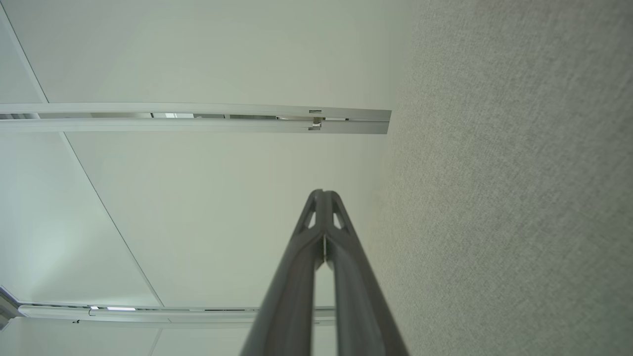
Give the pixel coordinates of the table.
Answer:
(519, 198)

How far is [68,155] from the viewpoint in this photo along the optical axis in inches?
27.36
